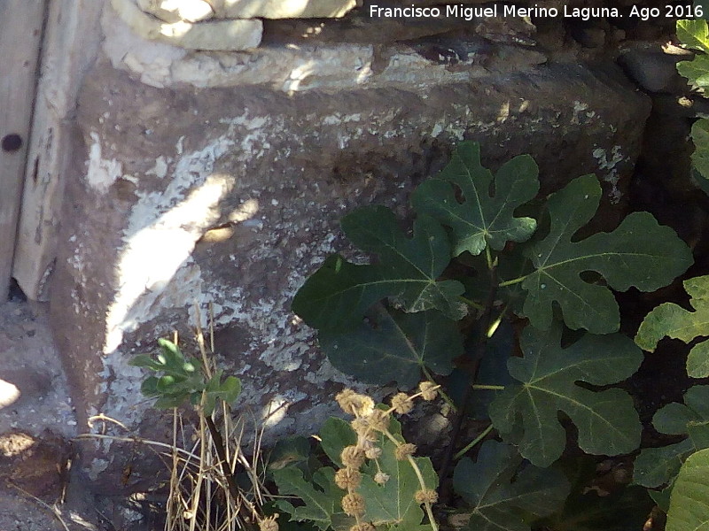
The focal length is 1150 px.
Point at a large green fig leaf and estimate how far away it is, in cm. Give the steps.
Position in the image: (598, 255)
Edges: (524, 287), (674, 234)
Apparent size = sqrt((674 - 524)^2 + (287 - 234)^2) = 159 px
Physical size ≈ 16.9 cm
Depth = focal length * physical size / apparent size = 1150 * 16.9 / 159 = 122.2 cm
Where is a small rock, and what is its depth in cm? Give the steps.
Position in the image: (652, 69)
Edges: (619, 57), (681, 80)
Apparent size = sqrt((681 - 619)^2 + (80 - 57)^2) = 66 px
Physical size ≈ 8.3 cm
Depth = focal length * physical size / apparent size = 1150 * 8.3 / 66 = 144.6 cm
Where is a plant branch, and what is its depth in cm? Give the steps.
Position in the image: (469, 388)
Edges: (440, 500), (495, 266)
Apparent size = sqrt((495 - 440)^2 + (500 - 266)^2) = 240 px
Physical size ≈ 27.5 cm
Depth = focal length * physical size / apparent size = 1150 * 27.5 / 240 = 131.8 cm
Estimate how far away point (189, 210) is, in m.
1.23
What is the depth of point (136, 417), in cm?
132.7
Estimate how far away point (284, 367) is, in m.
1.37
